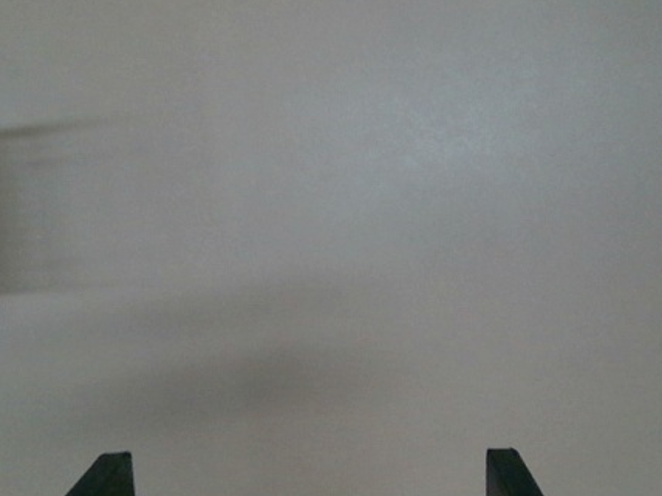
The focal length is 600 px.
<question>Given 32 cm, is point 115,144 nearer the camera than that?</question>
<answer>no</answer>
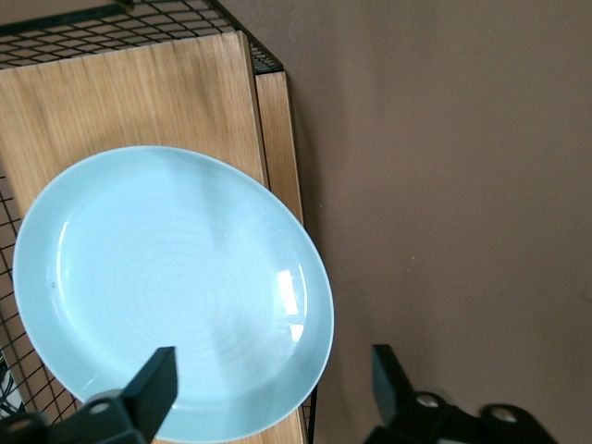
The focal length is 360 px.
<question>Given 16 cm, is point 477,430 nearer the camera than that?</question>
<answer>yes</answer>
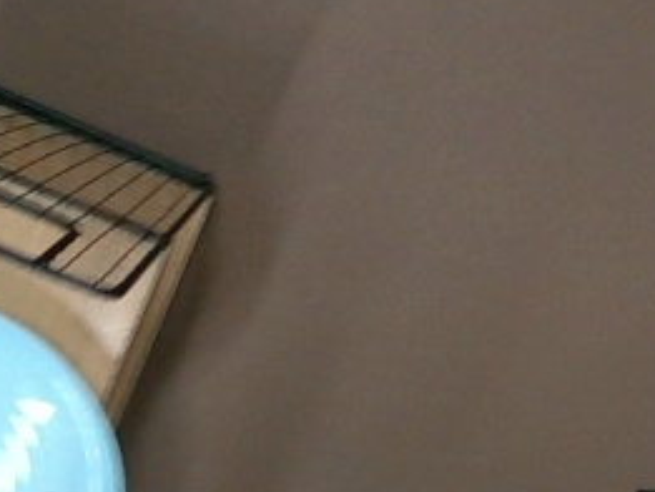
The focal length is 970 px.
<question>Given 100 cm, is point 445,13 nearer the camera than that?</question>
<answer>yes</answer>
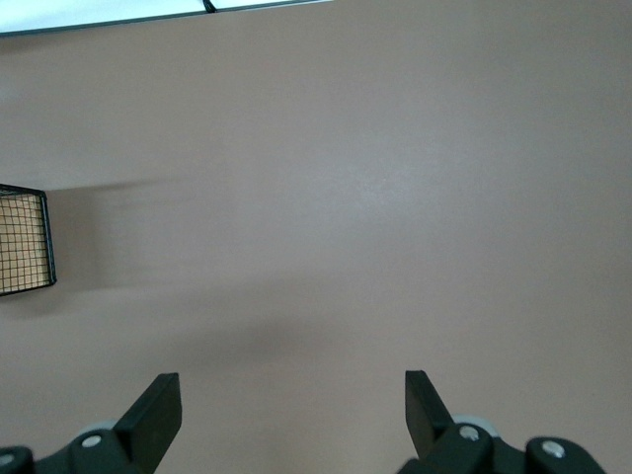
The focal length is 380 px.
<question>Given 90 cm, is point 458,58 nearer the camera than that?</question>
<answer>yes</answer>
